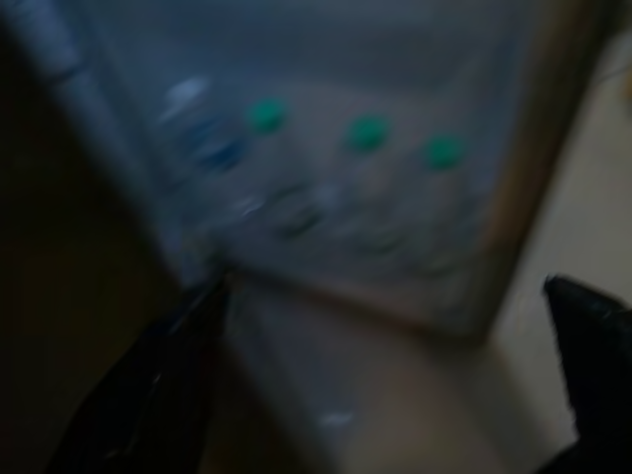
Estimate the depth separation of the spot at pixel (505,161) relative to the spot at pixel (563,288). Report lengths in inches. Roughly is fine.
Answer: around 12 in
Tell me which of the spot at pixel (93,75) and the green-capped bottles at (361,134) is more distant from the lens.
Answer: the spot at pixel (93,75)
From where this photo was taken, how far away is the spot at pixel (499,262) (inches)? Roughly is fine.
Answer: around 20 in
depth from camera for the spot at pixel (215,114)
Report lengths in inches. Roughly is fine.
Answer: around 18 in
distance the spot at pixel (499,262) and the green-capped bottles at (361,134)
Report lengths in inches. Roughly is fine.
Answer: around 8 in
